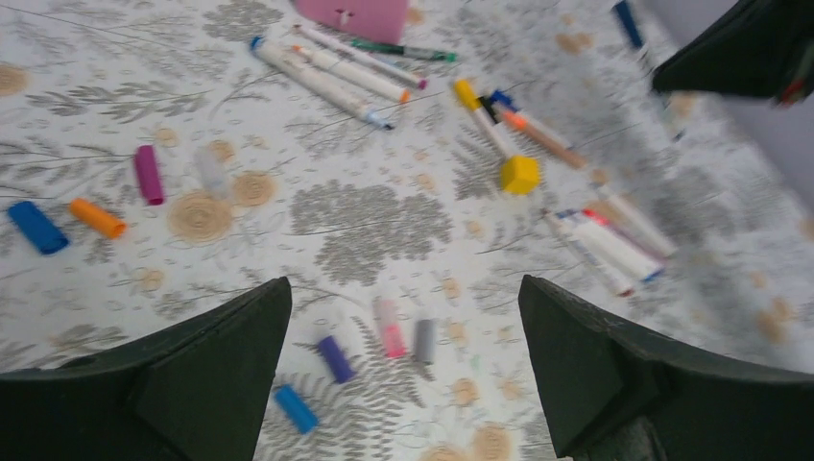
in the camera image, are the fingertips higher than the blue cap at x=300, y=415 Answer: Yes
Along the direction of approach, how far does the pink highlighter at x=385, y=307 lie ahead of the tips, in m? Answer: 0.068 m
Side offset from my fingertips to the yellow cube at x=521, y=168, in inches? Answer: Right by 4.1 in
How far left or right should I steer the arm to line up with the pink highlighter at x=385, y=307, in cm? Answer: Left by 1.5 cm
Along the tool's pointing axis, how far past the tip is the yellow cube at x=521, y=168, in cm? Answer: 20.5 cm
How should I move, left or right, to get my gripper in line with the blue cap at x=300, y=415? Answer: Left
